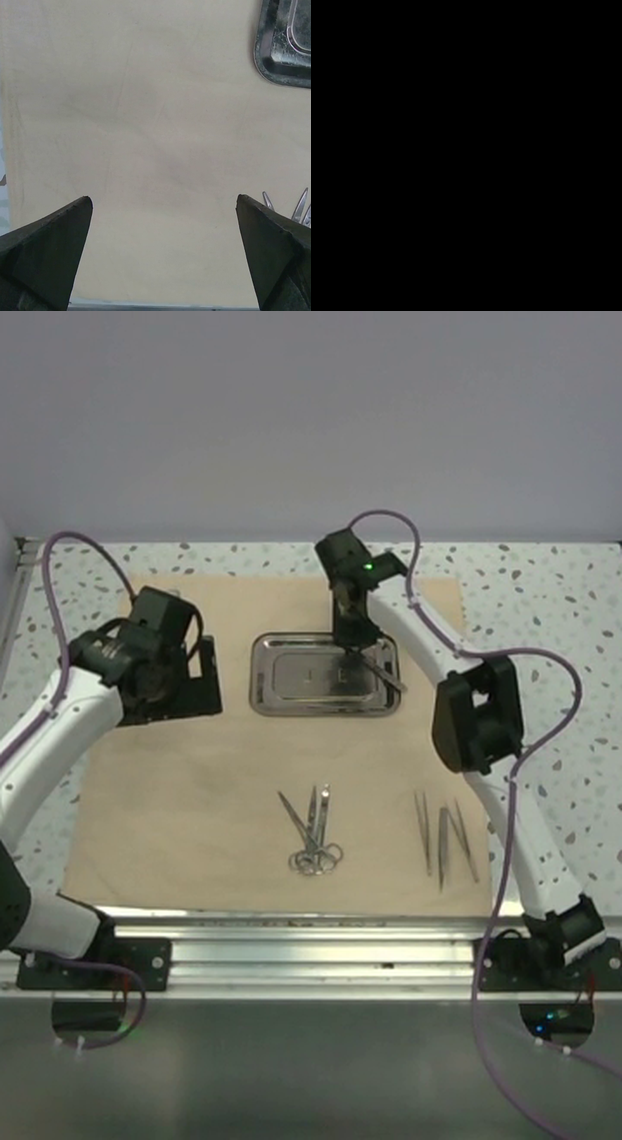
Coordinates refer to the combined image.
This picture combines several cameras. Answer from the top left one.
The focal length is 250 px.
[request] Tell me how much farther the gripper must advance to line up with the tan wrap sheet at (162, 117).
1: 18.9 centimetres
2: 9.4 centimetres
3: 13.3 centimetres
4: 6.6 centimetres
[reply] 3
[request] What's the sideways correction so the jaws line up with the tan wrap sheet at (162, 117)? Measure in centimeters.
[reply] left by 0.8 centimetres
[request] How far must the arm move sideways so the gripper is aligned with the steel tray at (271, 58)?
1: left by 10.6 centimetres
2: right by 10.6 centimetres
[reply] 2
